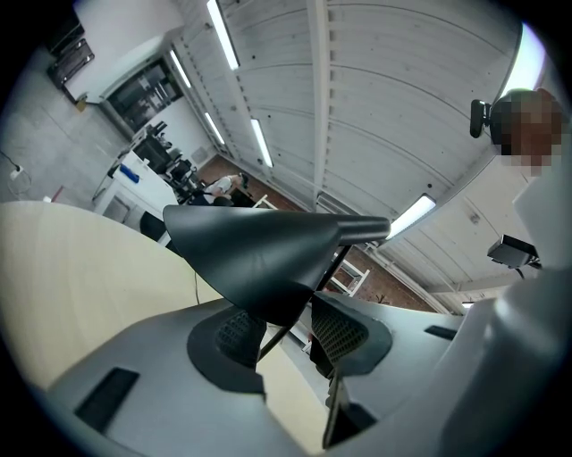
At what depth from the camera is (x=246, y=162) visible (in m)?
4.646

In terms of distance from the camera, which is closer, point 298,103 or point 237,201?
point 298,103

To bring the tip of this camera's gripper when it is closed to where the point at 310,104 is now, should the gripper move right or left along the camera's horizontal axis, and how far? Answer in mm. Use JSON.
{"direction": "right", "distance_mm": 332}

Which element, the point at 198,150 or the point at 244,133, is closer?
the point at 244,133

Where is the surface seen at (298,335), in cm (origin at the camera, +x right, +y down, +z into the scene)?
(21.9, 203.5, 215.4)

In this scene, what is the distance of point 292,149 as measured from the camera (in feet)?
8.840

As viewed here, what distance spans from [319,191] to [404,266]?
2.886 m

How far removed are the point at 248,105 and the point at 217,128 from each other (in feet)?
6.637

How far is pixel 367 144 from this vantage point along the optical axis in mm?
1491

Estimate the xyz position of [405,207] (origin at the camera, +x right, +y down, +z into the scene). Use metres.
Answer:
(1.871, -0.325, 1.732)

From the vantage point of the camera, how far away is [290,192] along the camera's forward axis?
4156 millimetres

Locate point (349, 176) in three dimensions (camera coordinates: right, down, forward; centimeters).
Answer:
(110.0, -92.7, 220.4)

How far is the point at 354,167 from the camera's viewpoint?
1970 mm

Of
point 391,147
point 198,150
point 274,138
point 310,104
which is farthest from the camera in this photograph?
point 198,150

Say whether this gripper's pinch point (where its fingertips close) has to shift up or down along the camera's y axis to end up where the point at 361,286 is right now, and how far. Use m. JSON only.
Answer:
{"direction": "down", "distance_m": 1.348}

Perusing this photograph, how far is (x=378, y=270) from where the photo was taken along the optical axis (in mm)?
2917

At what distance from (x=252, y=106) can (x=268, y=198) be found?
2557mm

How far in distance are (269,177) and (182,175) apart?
317.7cm

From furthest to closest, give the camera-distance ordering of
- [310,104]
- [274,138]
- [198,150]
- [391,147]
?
[198,150], [274,138], [310,104], [391,147]

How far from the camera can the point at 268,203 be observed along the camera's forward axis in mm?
3432

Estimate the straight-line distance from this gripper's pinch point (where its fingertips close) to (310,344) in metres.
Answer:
2.864

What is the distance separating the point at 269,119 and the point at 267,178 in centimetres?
222.4

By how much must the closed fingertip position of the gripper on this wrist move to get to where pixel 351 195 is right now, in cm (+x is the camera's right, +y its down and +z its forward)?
(128.7, -70.1, 242.2)

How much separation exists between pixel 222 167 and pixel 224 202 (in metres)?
4.491

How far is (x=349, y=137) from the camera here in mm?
1611

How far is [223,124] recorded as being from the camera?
363.3 cm

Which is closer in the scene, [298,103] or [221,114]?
[298,103]
